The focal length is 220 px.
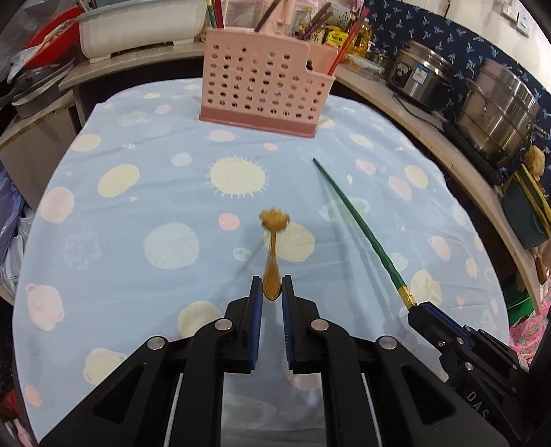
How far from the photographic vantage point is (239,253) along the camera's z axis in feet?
0.600

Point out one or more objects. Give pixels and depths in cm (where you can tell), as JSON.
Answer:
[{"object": "chopstick", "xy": [358, 221], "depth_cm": 23.1}, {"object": "gold spoon", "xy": [273, 243], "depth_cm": 19.1}, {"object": "cooker", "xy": [415, 77], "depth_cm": 57.7}, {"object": "blue spotted tablecloth", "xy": [127, 214], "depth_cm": 17.8}, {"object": "white basin", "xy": [141, 26]}, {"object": "pink perforated utensil holder", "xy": [264, 91], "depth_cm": 27.1}]

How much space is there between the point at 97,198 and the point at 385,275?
30.9cm

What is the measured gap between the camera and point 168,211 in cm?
19.2

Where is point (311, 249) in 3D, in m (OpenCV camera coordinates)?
(0.033, 0.024, 0.201)

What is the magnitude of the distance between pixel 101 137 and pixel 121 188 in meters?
0.134

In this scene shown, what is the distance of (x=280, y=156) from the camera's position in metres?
0.276

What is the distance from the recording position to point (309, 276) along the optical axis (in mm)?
184

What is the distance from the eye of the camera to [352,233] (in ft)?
0.733

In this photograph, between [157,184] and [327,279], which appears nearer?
[327,279]

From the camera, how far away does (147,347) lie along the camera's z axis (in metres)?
0.060

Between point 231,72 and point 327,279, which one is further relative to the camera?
point 231,72

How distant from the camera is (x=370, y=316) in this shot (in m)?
0.170

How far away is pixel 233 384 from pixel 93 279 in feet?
0.452

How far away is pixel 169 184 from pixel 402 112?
0.634 meters

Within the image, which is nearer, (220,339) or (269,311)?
(220,339)

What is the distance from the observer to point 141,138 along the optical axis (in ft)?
0.811

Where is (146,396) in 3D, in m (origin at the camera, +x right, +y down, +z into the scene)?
(-0.035, 0.047, 0.039)
